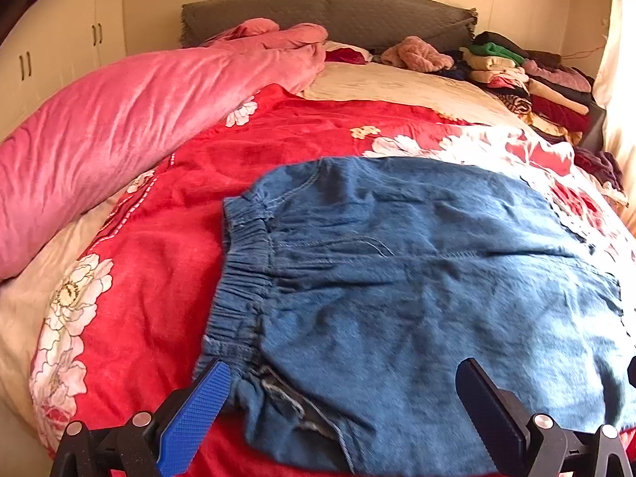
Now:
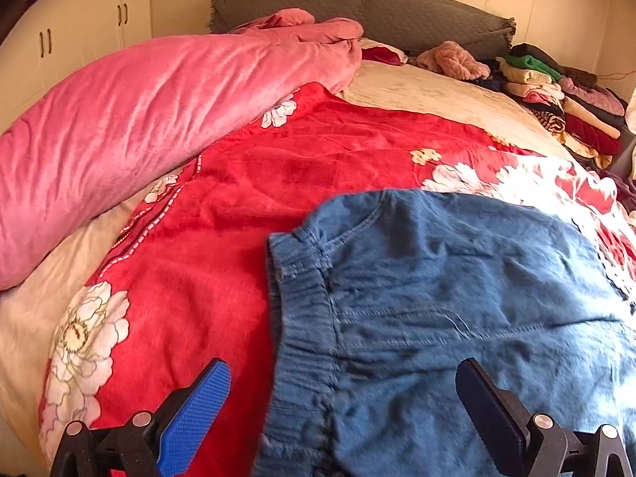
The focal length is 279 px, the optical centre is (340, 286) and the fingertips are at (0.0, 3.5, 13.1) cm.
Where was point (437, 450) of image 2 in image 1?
[363, 353]
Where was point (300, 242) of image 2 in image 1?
[247, 201]
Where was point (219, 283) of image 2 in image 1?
[184, 239]
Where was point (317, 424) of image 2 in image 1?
[249, 325]
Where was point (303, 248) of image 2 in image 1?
[250, 205]
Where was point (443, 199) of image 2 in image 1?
[377, 162]
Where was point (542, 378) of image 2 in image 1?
[476, 295]
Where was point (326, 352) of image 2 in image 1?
[260, 271]
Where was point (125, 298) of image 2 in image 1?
[110, 262]
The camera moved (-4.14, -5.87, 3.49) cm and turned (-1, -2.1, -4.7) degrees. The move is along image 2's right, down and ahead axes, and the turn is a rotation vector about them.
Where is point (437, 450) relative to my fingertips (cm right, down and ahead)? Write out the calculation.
Same point in image 1: (363, 353)
Lens distortion: too large to triangulate
Estimated depth ≈ 14.0 cm
Right of the camera ≈ 5.9 cm
Down from the camera ≈ 9.9 cm
Offset = (right, down, depth) − fingertips = (5.9, 9.9, 14.0) − (0.0, 3.5, 13.1) = (5.9, 6.4, 0.9) cm
Between the fingers? no
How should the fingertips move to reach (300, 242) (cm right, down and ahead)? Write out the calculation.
Same point in image 1: (247, 201)
Lens distortion: too large to triangulate
Estimated depth ≈ 21.7 cm
Right of the camera = (x − centre x) × depth ÷ focal length = (300 − 340) × 21.7 ÷ 279 = -3.1 cm
Down from the camera = (y − centre y) × depth ÷ focal length = (242 − 286) × 21.7 ÷ 279 = -3.4 cm
Offset = (right, down, depth) − fingertips = (-3.1, -3.4, 21.7) − (0.0, 3.5, 13.1) = (-3.1, -6.9, 8.6) cm
Between the fingers? no
